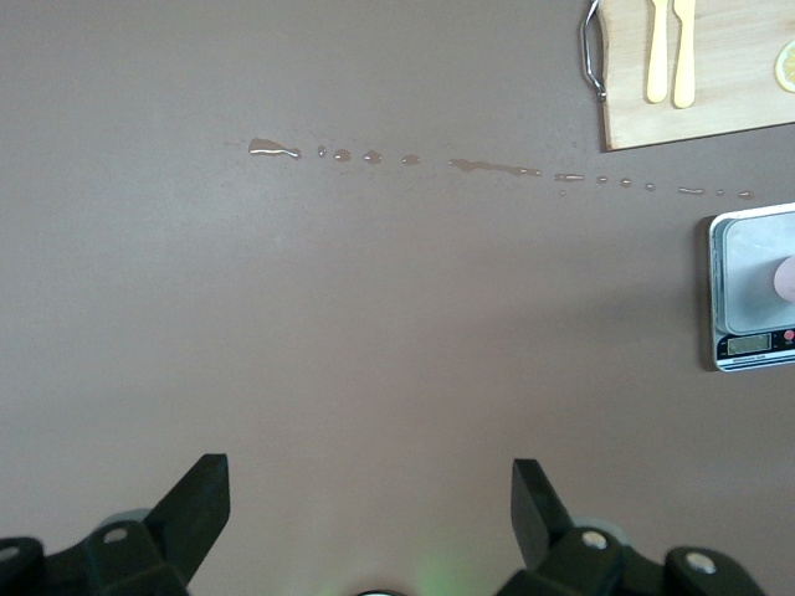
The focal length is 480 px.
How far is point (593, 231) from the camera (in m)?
0.60
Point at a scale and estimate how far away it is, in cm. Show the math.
Location: (752, 241)
Endpoints: (752, 209), (752, 368)
Size in pixels = 368 − 209 = 159 px
Physical size ≈ 20.4 cm
Depth = focal length × physical size ÷ size in pixels = 480 × 20.4 ÷ 159 = 61.6 cm
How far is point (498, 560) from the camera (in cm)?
68.7
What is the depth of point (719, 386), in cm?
64.0
